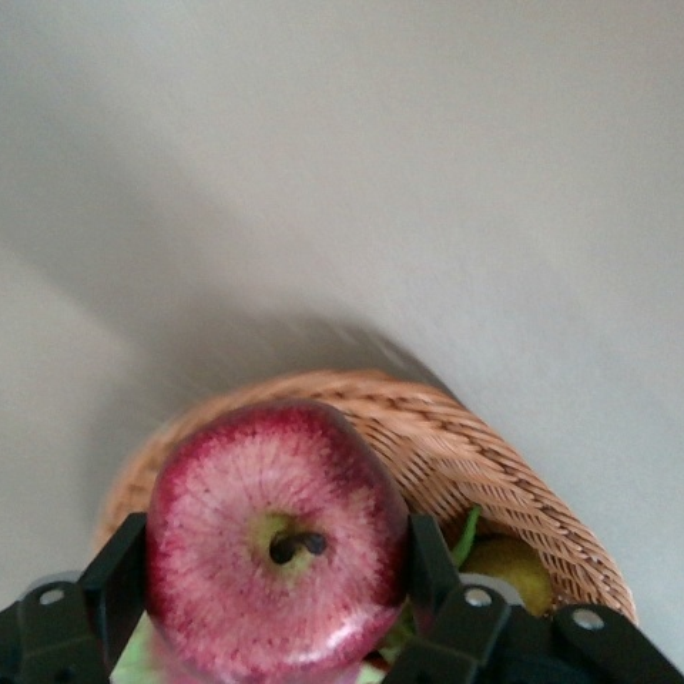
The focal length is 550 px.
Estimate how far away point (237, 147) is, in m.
0.28
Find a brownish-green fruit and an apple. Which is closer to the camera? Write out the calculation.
Brownish-green fruit: pixel (508, 559), depth ~ 32.9 cm
Apple: pixel (277, 516), depth ~ 12.6 cm
Comparison: 12.6 < 32.9
Answer: apple
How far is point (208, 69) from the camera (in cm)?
27.3
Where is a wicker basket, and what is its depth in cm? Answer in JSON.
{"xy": [448, 462], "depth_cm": 32.3}
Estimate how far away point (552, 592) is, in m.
0.34
